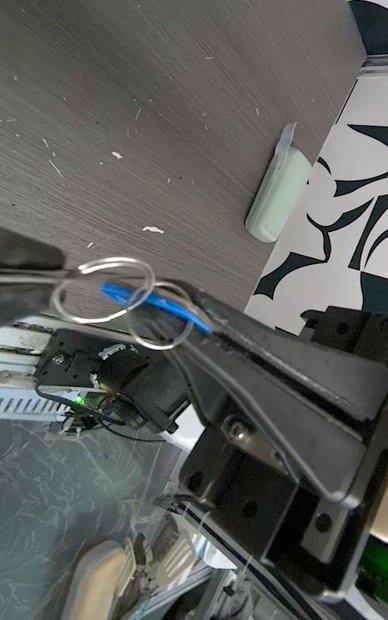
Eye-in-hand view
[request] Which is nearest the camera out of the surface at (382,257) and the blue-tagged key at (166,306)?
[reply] blue-tagged key at (166,306)
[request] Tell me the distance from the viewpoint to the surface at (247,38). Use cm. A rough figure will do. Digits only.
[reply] 50
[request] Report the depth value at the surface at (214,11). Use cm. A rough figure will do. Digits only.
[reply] 45
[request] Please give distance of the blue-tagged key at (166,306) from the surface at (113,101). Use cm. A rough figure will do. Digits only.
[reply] 41
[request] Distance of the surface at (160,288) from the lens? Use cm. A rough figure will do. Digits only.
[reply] 10
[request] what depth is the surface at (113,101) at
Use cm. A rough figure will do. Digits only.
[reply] 42
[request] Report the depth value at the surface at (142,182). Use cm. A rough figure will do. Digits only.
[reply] 48
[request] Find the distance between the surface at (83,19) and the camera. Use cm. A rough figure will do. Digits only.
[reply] 37
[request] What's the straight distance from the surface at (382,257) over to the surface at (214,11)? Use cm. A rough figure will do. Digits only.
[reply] 49
